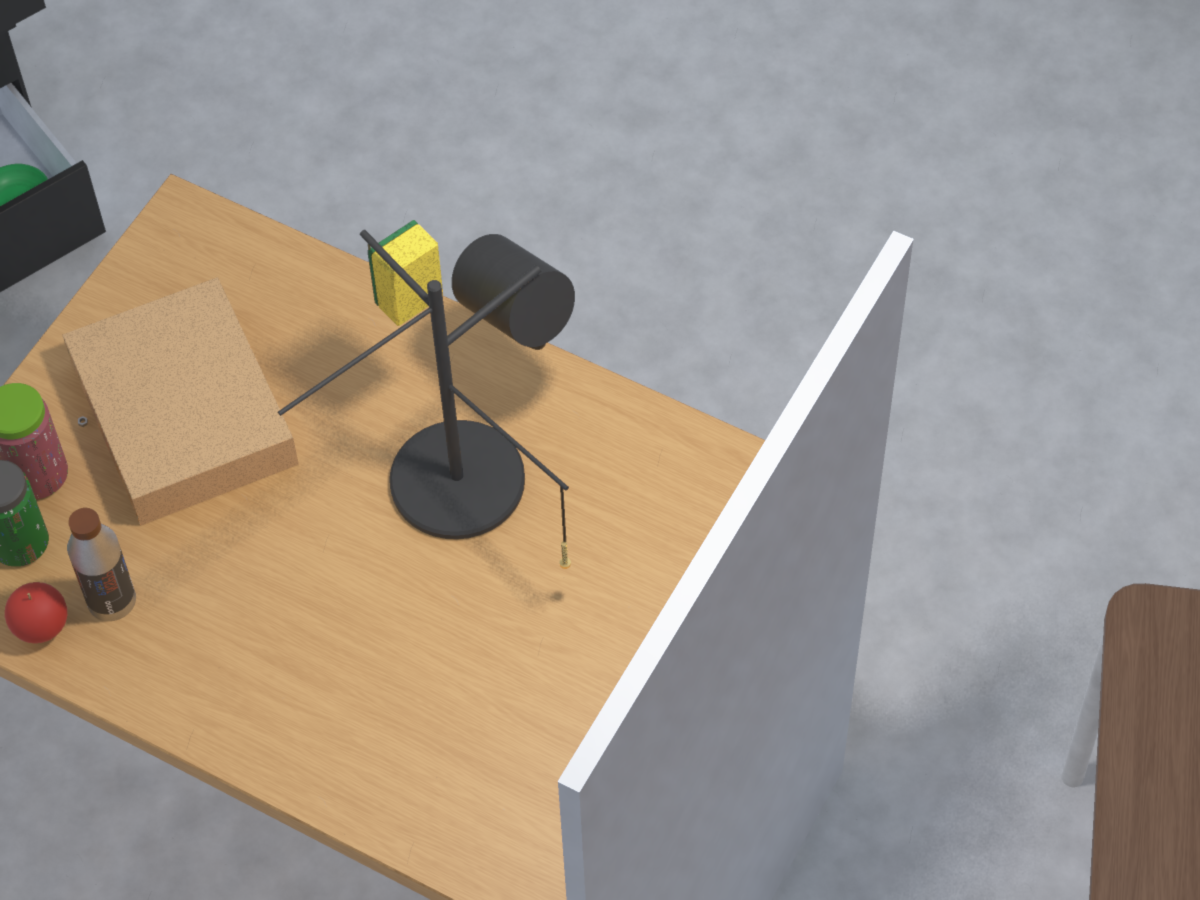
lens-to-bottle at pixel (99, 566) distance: 2.7 m.
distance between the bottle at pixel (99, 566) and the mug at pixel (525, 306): 0.5 m.
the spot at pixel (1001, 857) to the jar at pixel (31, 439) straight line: 1.3 m.
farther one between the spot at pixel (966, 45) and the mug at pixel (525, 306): The spot at pixel (966, 45).
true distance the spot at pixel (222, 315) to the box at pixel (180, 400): 0.1 m.
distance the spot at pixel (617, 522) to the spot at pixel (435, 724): 0.3 m.
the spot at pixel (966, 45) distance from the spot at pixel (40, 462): 1.8 m.
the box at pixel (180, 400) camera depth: 2.8 m.
